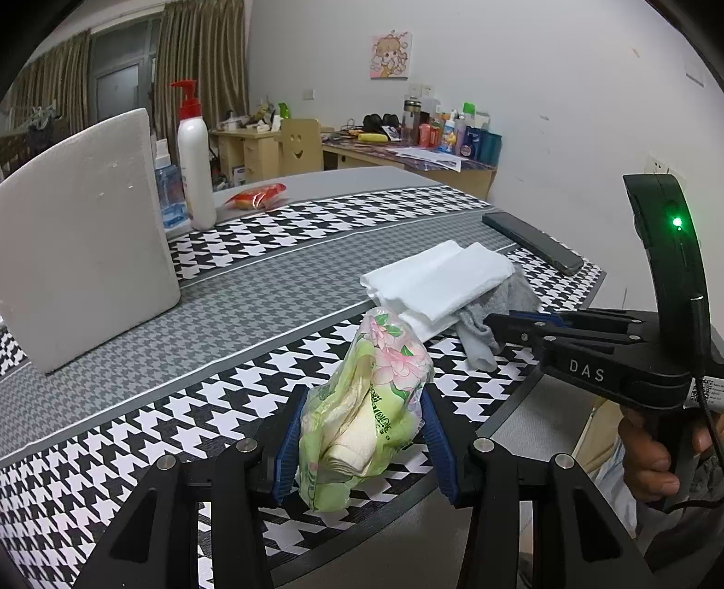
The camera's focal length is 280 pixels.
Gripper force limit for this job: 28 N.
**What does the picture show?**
A gripper is positioned around a floral plastic packet on a patterned table, with cloths, bottles and another hand-held gripper device nearby.

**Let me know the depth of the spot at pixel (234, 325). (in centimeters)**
18.9

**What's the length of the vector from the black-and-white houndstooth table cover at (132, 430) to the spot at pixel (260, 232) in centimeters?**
24.8

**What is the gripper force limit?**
28 N

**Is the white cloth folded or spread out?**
The white cloth is folded.

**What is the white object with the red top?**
It is a pump bottle.

